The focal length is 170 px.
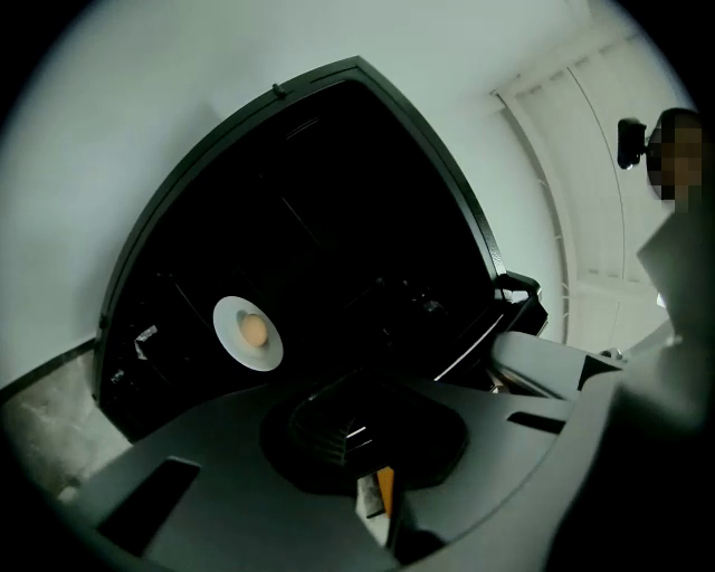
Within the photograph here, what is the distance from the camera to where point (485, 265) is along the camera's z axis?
7.02 inches

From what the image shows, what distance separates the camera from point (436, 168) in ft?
0.47

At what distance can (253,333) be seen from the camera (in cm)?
26.5

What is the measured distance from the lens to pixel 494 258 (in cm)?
17.9

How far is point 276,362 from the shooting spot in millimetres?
286

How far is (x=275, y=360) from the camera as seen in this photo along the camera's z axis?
0.29m

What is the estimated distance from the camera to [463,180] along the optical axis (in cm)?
15.2

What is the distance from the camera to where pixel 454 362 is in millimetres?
175

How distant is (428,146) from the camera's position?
13.8 cm
